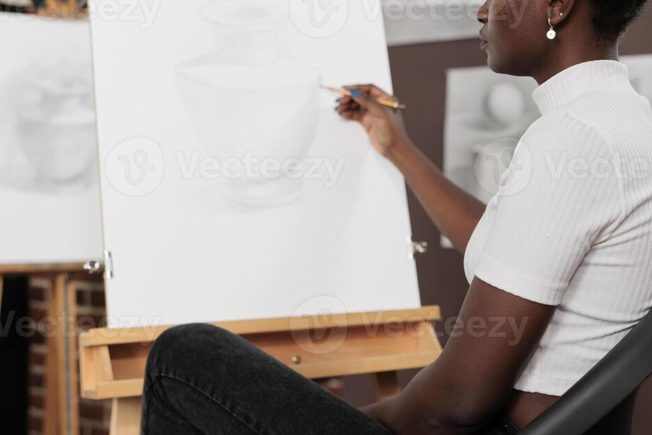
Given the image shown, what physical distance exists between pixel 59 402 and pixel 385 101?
135cm

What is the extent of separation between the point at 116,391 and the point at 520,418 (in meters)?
0.58

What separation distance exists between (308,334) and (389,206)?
0.29m

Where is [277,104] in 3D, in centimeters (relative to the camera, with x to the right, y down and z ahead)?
(-9, -20, 154)

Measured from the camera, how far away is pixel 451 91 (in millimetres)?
2271

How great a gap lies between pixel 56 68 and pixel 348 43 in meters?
0.91

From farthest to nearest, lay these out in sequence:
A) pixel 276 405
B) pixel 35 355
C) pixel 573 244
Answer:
1. pixel 35 355
2. pixel 276 405
3. pixel 573 244

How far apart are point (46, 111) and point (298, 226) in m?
0.96

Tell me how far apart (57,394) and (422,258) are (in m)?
1.05

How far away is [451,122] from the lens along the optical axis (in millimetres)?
2276

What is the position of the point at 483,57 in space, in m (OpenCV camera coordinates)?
(0.41, -0.42, 2.20)

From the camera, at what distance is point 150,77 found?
1465 mm

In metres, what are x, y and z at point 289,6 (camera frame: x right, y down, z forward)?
(-0.07, -0.39, 1.59)

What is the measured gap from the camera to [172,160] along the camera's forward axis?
1454 millimetres

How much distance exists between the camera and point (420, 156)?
5.14 feet

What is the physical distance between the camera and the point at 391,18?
237 cm

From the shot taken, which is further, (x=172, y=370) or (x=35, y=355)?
(x=35, y=355)

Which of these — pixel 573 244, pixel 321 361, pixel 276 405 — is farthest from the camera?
pixel 321 361

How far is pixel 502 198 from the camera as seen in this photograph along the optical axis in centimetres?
96

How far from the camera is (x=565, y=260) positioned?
0.92 metres

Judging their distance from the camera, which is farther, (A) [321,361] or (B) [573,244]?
(A) [321,361]

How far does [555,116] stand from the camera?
958mm

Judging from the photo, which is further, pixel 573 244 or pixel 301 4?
pixel 301 4
